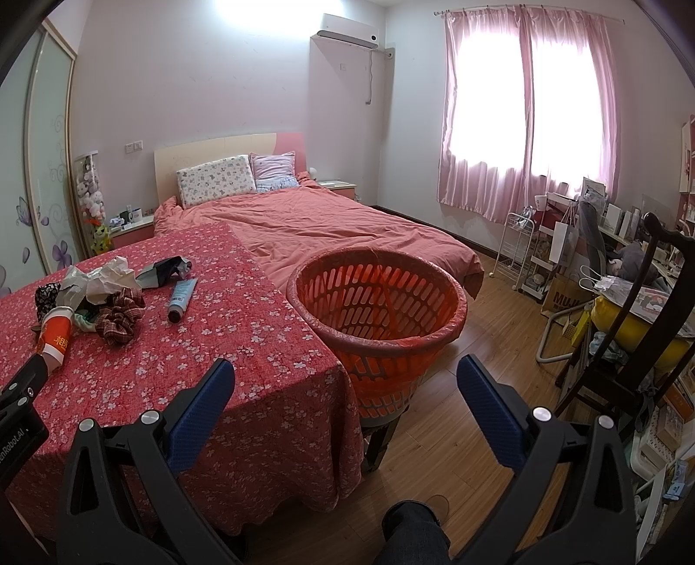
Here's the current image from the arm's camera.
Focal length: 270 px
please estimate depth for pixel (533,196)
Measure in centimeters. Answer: 169.4
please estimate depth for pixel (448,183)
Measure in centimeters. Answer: 237.7
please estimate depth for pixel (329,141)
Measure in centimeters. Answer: 258.1
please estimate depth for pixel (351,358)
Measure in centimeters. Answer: 29.5
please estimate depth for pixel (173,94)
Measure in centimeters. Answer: 146.9
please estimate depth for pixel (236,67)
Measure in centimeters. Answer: 167.0
